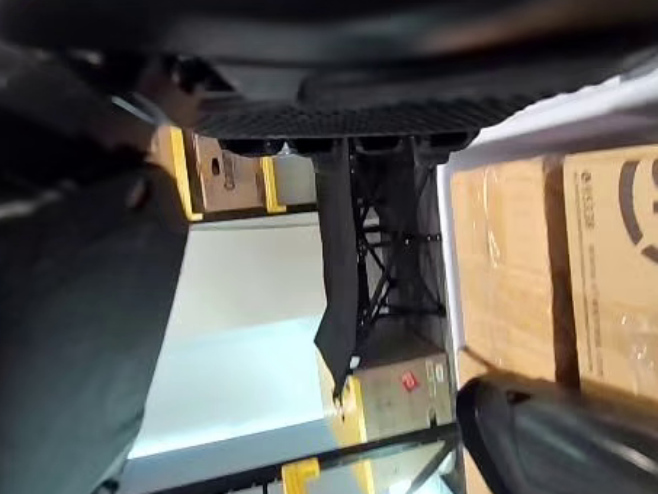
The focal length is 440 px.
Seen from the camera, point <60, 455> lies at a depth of 0.061 metres.
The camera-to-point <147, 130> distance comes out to 0.066 metres.
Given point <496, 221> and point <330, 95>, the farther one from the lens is point <496, 221>.
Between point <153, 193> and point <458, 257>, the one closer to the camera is point <153, 193>.
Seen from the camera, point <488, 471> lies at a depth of 0.474 metres.
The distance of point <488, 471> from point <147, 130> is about 0.517 metres.
